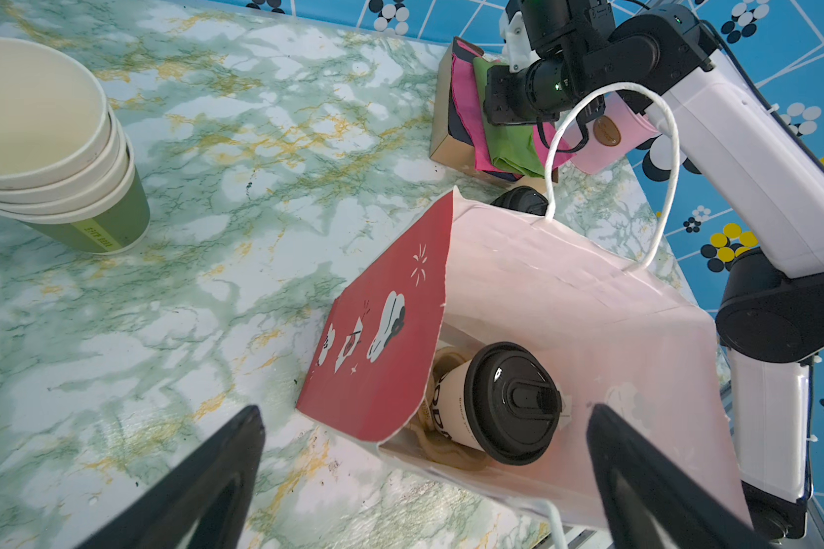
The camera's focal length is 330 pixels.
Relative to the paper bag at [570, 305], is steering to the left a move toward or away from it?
Away from
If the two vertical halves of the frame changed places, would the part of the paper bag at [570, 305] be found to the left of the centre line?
Yes
